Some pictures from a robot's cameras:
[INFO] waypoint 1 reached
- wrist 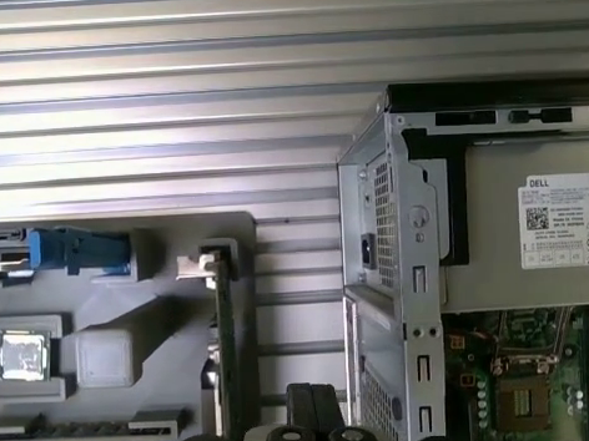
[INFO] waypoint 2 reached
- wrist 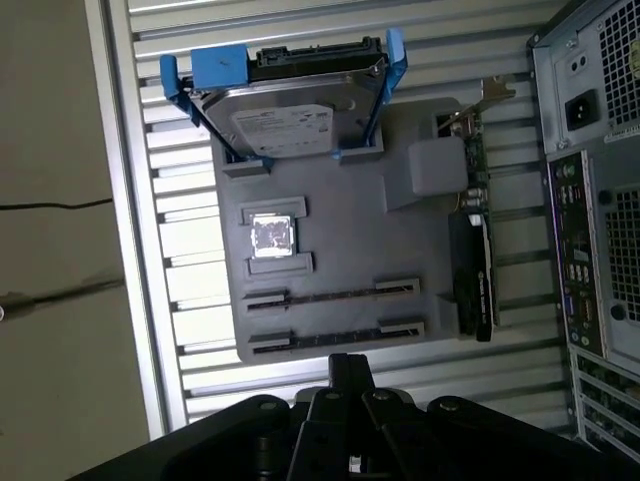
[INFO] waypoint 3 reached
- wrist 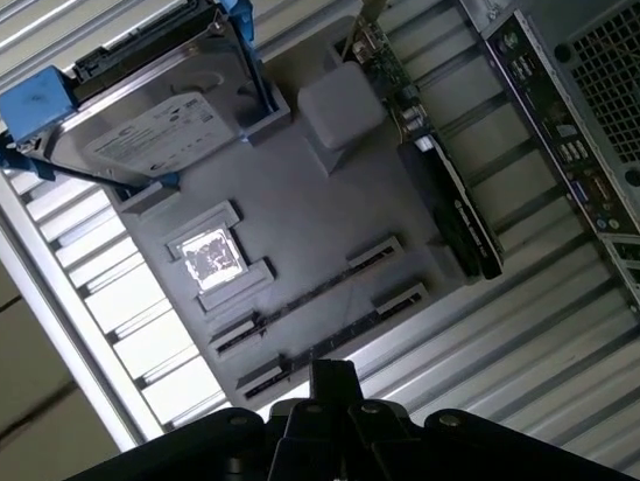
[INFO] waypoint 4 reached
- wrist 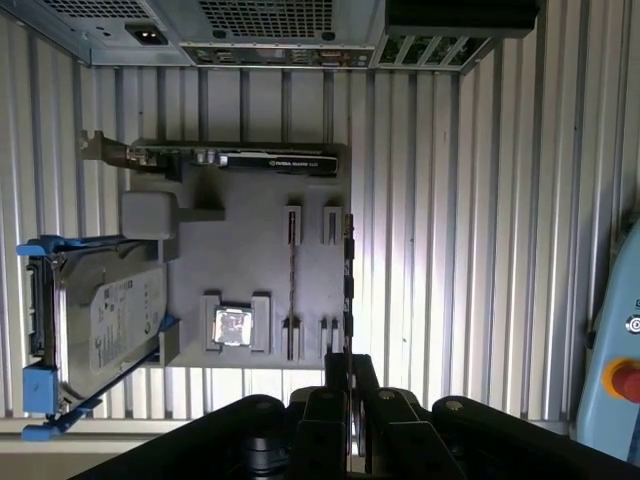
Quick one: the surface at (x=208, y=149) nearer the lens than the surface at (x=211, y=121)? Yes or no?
yes
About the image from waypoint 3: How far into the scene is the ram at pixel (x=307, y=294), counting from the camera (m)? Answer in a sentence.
The ram at pixel (x=307, y=294) sits about 0.324 m away.
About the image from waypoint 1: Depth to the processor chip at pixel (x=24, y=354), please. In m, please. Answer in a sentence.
The camera is 0.349 m from the processor chip at pixel (x=24, y=354).
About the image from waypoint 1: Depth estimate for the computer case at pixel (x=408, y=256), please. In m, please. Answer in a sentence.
I'd estimate 0.210 m.
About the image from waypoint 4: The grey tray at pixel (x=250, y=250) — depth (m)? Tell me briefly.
Somewhere near 0.374 m.
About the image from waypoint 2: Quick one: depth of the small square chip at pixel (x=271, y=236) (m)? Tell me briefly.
0.328 m from the camera.
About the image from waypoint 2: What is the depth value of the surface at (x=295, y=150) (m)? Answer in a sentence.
Its depth is about 0.307 m.
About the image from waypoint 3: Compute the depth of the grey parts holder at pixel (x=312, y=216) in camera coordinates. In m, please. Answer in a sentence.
Its depth is about 0.321 m.
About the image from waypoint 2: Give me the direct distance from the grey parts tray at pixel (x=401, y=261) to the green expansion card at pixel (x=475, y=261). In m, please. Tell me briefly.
approx 0.080 m
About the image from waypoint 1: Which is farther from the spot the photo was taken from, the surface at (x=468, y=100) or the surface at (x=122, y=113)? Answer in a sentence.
The surface at (x=122, y=113) is more distant.
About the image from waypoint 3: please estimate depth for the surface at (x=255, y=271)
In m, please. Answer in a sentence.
The depth is 0.314 m.
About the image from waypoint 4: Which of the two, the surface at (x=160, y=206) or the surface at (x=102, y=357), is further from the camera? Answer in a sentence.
It's the surface at (x=102, y=357).
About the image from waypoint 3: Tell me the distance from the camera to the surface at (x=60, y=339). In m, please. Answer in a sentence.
It's about 0.326 m away.
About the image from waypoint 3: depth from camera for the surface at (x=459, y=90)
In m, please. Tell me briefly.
Approximately 0.330 m.
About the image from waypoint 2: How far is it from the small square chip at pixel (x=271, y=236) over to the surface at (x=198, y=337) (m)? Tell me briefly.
Somewhere around 0.113 m.
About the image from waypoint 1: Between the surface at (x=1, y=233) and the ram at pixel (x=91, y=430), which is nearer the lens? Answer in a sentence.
That would be the surface at (x=1, y=233).
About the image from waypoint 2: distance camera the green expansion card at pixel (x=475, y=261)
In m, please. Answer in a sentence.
It's roughly 0.269 m from the lens.
